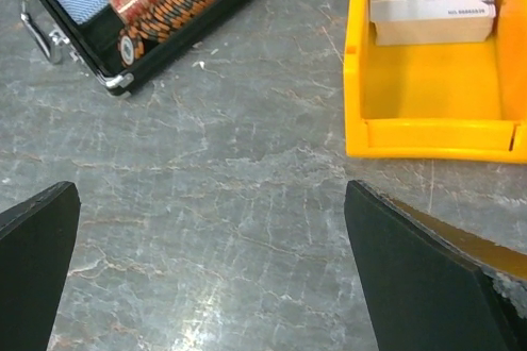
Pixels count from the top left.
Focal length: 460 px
<question>Am I, at my fingertips, closer than 20 cm to the yellow bin at pixel (447, 101)? (yes/no)</question>
<answer>no</answer>
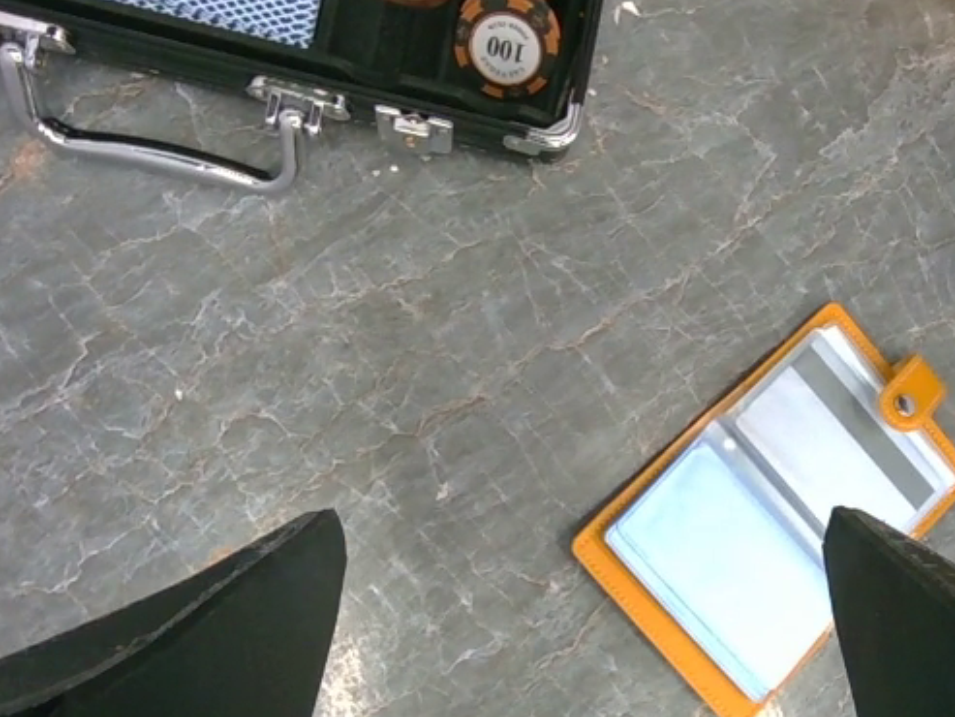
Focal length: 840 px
<question>Am I, at my fingertips, closer than 10 cm to the orange folding card holder at pixel (915, 394)? (yes/no)</question>
<answer>no</answer>
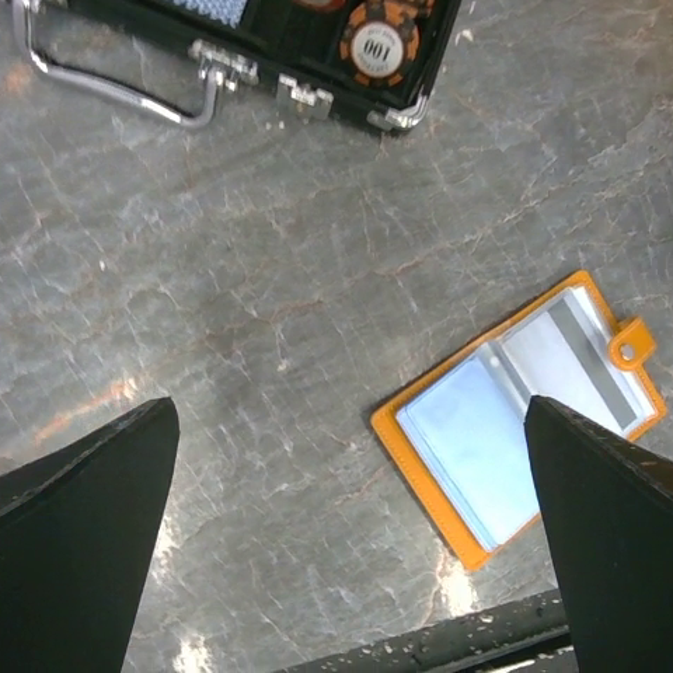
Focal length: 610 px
<question>Am I, at my fingertips, closer than 10 cm to the orange folding card holder at pixel (631, 344)? (yes/no)</question>
<answer>no</answer>
